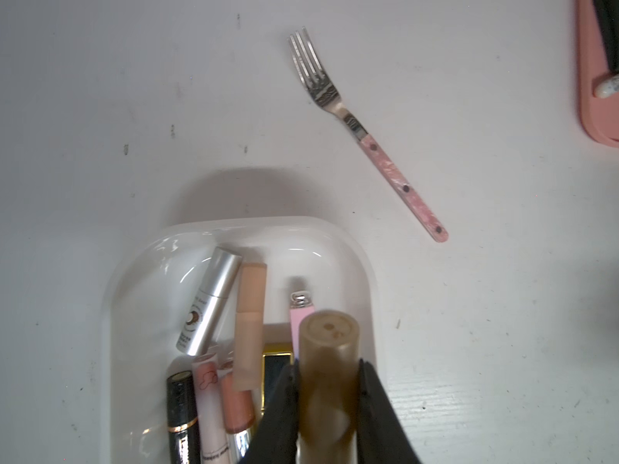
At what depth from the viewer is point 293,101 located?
0.791 feet

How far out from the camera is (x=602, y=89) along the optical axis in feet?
0.803

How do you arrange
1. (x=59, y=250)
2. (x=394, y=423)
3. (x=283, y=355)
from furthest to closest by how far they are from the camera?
(x=59, y=250) > (x=283, y=355) > (x=394, y=423)

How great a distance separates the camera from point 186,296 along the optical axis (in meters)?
0.220

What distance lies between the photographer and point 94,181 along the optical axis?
0.229 meters

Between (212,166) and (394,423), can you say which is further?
(212,166)

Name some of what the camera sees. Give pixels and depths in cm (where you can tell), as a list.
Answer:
- lipstick [327,342]: 7.9 cm
- fork [365,135]: 23.1 cm
- storage box [243,222]

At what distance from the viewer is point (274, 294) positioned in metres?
0.225

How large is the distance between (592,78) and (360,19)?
0.832 ft

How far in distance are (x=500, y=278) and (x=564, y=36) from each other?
0.263m

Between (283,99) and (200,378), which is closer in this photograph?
(200,378)

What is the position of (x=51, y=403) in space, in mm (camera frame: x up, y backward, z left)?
(-121, -214, 193)

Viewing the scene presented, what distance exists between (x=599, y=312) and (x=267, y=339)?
0.320 metres

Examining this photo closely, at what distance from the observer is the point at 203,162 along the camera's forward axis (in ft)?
0.766

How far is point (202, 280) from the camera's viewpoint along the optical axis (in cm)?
21.0

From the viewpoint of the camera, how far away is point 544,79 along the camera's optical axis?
0.255 metres

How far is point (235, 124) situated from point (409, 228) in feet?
0.594

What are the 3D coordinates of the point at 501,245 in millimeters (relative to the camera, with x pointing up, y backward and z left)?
(-12, -238, -185)
